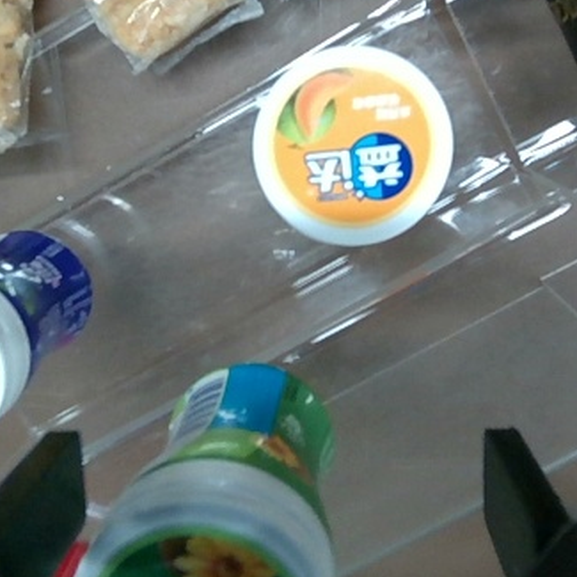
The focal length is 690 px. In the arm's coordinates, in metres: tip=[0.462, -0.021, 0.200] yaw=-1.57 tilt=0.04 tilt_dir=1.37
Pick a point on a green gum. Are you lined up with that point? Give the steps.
Green gum: pixel (222, 529)
Where the gripper would land: (331, 254)
Offset right in the image: about -0.011 m
Offset up in the image: about -0.009 m
Image right, in the arm's axes = (cos(yaw), sin(yaw)) = (cos(-1.57), sin(-1.57)) = (0.001, -1.000)
Image up, in the arm's axes = (-sin(yaw), cos(yaw)) = (1.000, 0.001)
Move = offset right * image right + offset up * image up = -0.011 * (0.001, -1.000) + (-0.009) * (1.000, 0.001) = (-0.009, 0.011) m
Target = tip + move = (0.462, -0.021) + (-0.009, 0.011) = (0.453, -0.010) m
Distance to move = sqrt((-0.009)^2 + 0.011^2) = 0.014 m
Lined up (within 0.02 m)? 0.014 < 0.02, so yes
